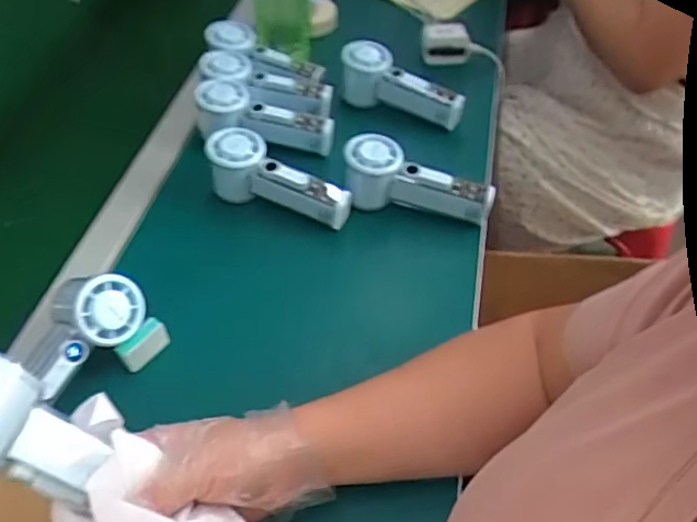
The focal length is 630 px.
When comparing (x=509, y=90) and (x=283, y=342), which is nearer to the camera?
(x=283, y=342)

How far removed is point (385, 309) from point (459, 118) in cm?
24.4

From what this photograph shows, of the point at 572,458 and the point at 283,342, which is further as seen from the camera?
the point at 283,342

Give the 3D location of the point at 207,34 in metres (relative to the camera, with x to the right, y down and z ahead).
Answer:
(-0.171, -0.275, 0.766)

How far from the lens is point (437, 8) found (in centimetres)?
99.8

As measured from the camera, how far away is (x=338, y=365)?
2.448 feet

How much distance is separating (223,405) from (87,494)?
368 mm

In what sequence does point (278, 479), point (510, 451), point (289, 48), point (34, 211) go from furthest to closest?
point (34, 211), point (289, 48), point (278, 479), point (510, 451)

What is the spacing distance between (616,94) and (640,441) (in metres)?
0.762

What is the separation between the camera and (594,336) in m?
0.422

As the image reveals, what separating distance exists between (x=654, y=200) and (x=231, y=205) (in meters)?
0.674

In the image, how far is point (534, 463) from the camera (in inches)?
12.45

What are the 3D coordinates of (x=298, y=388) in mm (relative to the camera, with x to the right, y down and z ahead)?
(-59, 151, 749)

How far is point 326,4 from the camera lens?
3.031 feet

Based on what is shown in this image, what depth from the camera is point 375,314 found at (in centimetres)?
72.4

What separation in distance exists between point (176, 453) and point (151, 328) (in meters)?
0.160

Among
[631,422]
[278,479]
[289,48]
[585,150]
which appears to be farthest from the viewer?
[585,150]

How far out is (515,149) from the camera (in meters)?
0.968

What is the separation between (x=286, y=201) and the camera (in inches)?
25.50

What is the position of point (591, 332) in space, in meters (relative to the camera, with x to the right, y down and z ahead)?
(0.163, 0.048, 0.424)

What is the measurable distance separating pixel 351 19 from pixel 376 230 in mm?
430

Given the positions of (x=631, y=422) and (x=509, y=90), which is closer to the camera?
(x=631, y=422)

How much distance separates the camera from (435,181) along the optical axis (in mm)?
636
